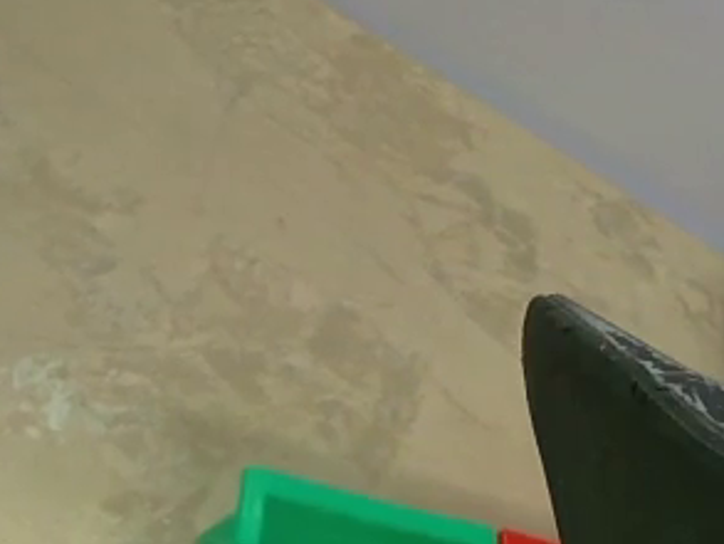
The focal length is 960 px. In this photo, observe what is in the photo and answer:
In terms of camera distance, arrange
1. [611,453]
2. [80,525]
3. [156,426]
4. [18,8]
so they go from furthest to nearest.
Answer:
[18,8] → [156,426] → [80,525] → [611,453]

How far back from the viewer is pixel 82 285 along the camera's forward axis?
477 mm

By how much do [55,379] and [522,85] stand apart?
383mm

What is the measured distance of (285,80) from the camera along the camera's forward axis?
0.604m

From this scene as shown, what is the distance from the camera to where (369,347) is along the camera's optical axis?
0.546m

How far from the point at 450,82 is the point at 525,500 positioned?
0.952 ft

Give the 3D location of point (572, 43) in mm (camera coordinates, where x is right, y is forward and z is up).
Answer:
(138, 635, 152)

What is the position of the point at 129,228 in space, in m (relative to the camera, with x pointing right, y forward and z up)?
(-0.124, 0.504, 0.023)

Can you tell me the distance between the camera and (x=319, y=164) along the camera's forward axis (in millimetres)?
588

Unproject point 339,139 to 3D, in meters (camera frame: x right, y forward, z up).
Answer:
(-0.015, 0.604, 0.084)

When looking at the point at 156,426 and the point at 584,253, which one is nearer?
the point at 156,426

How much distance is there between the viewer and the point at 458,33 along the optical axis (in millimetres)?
652

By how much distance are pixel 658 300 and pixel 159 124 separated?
14.20 inches

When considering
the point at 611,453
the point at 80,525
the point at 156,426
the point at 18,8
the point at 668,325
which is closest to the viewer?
the point at 611,453

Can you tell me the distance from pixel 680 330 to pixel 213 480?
0.358m

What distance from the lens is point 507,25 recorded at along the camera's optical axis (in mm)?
638

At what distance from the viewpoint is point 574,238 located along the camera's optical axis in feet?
2.187

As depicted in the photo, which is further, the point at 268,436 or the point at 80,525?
the point at 268,436

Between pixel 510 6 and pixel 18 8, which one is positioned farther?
pixel 510 6

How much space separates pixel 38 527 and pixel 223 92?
275 millimetres

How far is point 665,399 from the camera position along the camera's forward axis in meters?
0.105

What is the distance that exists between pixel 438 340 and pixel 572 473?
1.445 feet

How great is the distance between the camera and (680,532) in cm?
9.9
